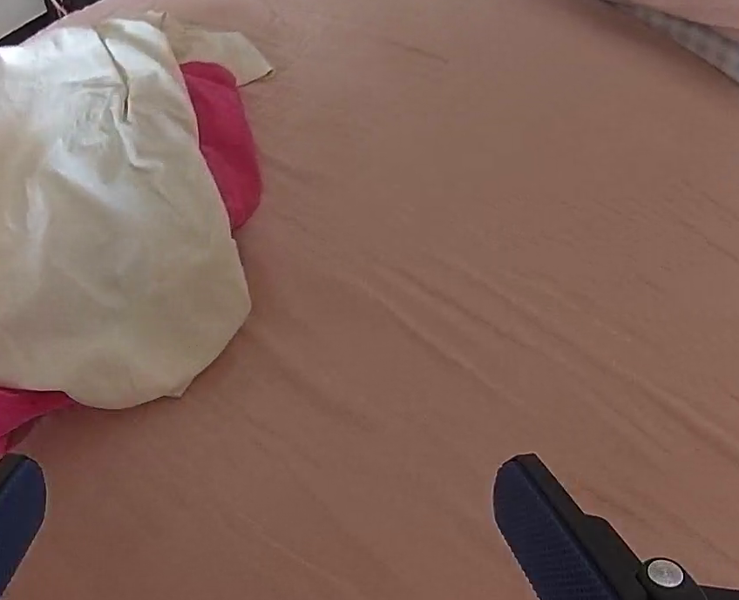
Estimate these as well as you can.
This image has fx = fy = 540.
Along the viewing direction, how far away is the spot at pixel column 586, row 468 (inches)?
10.4in
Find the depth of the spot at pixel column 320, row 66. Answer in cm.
48.7cm
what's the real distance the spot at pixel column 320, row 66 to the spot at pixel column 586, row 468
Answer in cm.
41.7cm
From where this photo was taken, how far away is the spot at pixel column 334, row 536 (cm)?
23.7cm
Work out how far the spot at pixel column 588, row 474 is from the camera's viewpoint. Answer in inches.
10.4in
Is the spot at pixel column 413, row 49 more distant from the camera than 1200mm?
no
